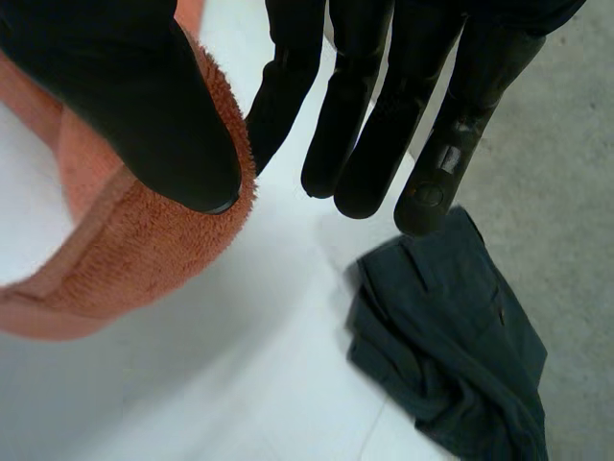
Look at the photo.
The depth of the surface at <394, 274> is 325 millimeters.
Of the surface at <329, 283> and the surface at <386, 208>, the shallower in depth is the surface at <329, 283>.
The vector from the surface at <329, 283> to the surface at <106, 412> has a length of 199 millimeters.
The vector from the surface at <477, 402> to the surface at <394, 274> has a length of 116 millimeters.
In camera coordinates, the surface at <106, 412> has a depth of 181 millimeters.
Between the surface at <477, 402> and the surface at <531, 140>, the one more in the foreground is the surface at <477, 402>.
As the crow flies, the surface at <531, 140> to the surface at <349, 224> is 368 millimeters.
